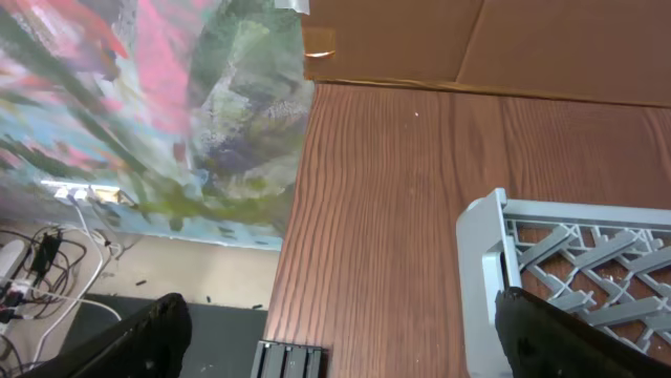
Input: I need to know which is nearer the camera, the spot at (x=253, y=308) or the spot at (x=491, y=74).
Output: spot at (x=491, y=74)
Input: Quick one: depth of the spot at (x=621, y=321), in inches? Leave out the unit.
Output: 12
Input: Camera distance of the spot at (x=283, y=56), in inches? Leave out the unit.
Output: 19
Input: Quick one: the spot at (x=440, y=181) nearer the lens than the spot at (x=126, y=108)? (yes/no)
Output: yes
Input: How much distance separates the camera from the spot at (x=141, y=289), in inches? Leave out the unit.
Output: 46
